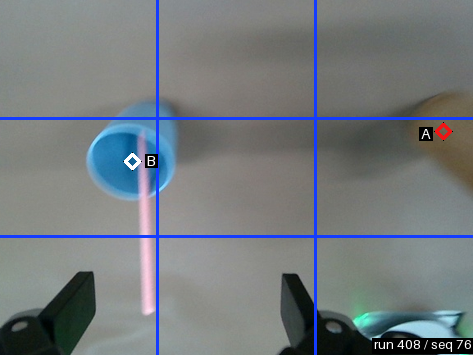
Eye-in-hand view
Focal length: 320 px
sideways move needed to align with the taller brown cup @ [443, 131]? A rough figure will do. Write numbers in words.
two hundred fifty-eight millimetres right
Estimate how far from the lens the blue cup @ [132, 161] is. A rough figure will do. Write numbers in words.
three hundred forty-six millimetres
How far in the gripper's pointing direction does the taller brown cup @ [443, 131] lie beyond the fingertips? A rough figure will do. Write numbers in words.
one hundred seventy-eight millimetres
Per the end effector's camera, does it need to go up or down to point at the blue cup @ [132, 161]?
up
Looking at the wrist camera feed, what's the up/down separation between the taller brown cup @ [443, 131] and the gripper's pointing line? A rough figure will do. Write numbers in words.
seventy-five millimetres up
